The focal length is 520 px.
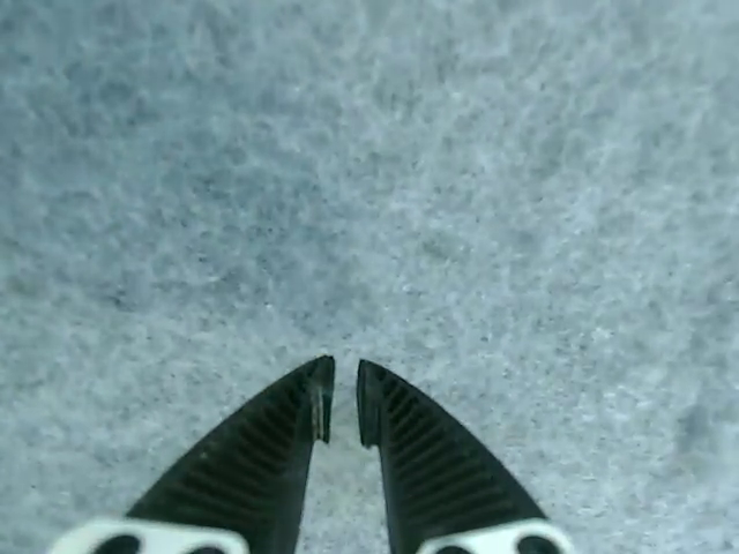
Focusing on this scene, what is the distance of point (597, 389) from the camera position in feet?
0.457

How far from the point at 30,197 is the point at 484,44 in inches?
4.25

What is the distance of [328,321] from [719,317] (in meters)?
0.097

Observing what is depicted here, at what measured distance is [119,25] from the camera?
0.106 m

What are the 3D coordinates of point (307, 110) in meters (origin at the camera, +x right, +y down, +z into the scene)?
(-0.016, -0.036, 0.112)

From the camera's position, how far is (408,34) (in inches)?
4.16

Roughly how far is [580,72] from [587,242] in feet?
0.125

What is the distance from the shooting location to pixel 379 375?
122mm

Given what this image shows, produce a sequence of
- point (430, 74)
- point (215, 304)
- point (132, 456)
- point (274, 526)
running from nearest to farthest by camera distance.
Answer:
point (274, 526)
point (430, 74)
point (215, 304)
point (132, 456)

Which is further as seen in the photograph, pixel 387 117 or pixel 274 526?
pixel 387 117

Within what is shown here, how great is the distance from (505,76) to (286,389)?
79 mm

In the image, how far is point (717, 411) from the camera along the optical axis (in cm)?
14.0

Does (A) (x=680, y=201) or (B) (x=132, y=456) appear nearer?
(A) (x=680, y=201)

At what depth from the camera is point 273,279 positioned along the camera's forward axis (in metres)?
0.129

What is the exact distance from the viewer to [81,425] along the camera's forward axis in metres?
0.149

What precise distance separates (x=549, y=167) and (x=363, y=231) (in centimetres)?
4.4

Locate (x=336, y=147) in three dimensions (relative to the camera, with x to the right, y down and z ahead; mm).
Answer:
(-10, -29, 115)

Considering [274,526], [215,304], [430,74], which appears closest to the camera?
[274,526]

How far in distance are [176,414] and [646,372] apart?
12.8cm

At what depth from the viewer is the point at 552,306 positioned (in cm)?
13.0

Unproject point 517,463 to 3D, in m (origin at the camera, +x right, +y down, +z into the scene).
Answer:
(0.039, 0.054, 0.151)

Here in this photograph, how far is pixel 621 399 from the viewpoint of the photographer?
140mm
